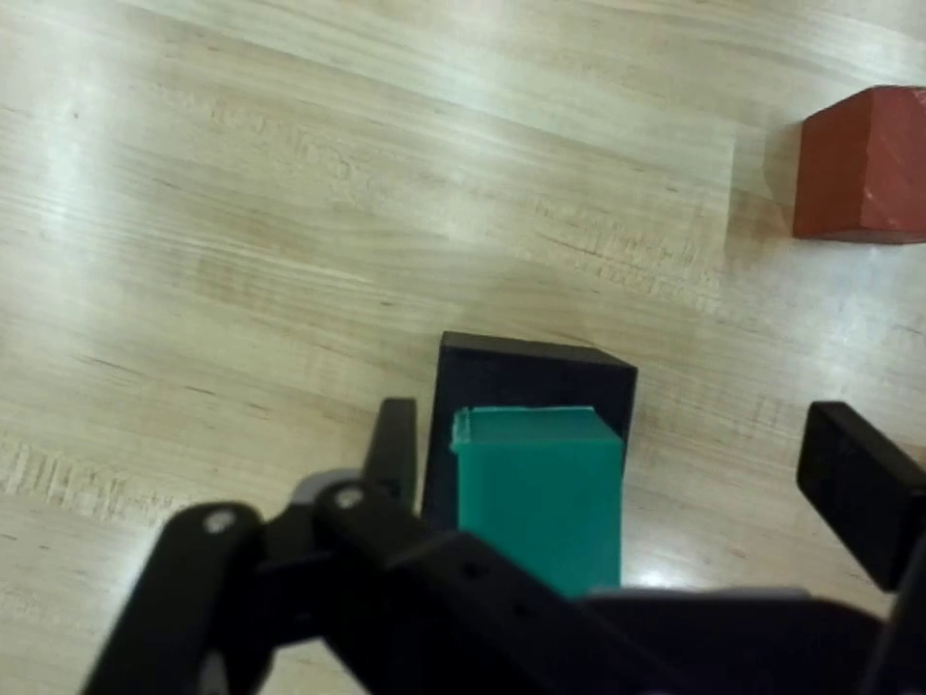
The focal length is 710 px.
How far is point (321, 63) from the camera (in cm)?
29.3
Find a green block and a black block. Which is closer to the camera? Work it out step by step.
Green block: pixel (538, 455), depth ≈ 19.0 cm
Black block: pixel (503, 373), depth ≈ 23.4 cm
Depths: 19.0 < 23.4
Closer: green block
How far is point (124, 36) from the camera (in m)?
0.292
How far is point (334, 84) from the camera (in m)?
0.294
